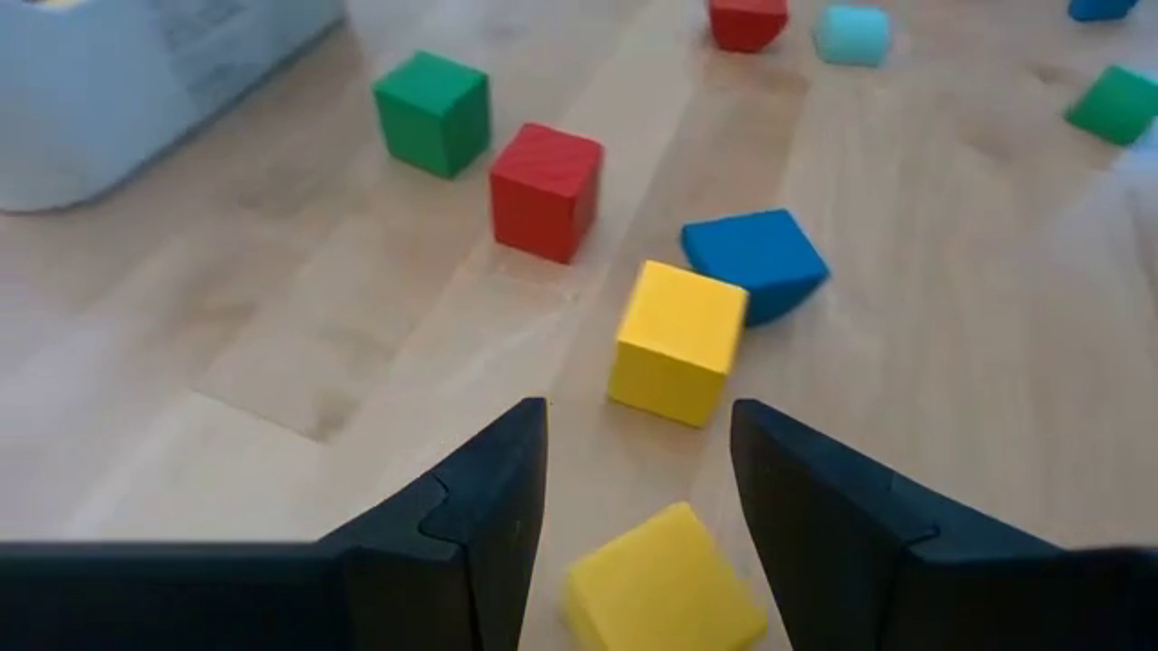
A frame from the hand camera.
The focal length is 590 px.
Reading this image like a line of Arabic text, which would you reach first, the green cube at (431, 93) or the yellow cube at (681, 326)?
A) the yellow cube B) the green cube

A

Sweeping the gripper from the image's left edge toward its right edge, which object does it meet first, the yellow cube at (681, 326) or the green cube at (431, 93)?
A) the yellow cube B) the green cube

B

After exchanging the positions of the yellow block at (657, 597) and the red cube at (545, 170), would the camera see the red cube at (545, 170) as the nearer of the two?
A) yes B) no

A

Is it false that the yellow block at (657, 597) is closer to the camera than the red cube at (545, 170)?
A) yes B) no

B

